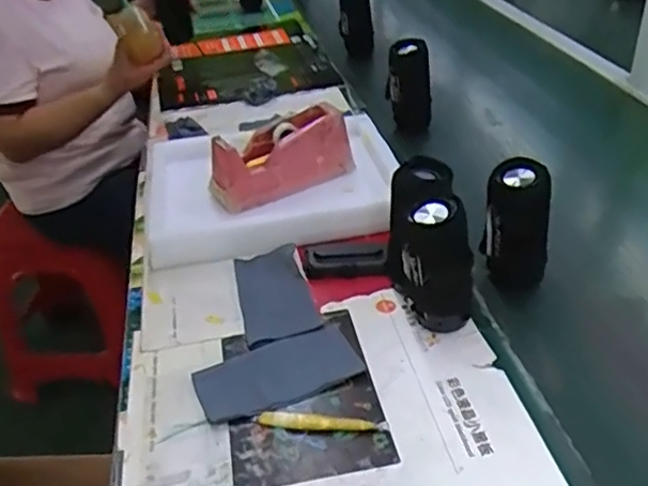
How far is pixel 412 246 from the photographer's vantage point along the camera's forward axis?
64.7cm

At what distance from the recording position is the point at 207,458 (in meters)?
0.589

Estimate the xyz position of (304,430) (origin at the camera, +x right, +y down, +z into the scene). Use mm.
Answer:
(-18, 174, 607)

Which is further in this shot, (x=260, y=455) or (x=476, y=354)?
(x=476, y=354)

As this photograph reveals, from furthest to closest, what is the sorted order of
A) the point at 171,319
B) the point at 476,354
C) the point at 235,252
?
the point at 235,252 > the point at 171,319 > the point at 476,354

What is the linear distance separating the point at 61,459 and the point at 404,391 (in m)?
0.726

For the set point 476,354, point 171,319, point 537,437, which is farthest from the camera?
point 171,319

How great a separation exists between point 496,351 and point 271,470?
257 mm

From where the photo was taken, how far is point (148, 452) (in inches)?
23.59

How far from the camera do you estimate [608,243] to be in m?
1.214

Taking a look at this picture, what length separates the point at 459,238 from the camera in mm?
637

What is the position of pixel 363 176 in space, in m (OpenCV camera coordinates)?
(0.059, -0.101, 0.989)

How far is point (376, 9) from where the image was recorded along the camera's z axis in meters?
2.730

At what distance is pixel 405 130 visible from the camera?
3.875ft

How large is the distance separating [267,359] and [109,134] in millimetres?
938

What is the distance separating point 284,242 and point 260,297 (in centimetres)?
11.1

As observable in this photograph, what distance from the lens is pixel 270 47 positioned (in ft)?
5.382

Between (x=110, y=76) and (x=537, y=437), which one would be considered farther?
(x=110, y=76)

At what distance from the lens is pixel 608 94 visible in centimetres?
147.9

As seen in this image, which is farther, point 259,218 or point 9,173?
point 9,173

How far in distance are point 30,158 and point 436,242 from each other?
1111 millimetres

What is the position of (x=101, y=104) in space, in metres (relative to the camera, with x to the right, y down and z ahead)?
(-0.477, -0.296, 1.399)
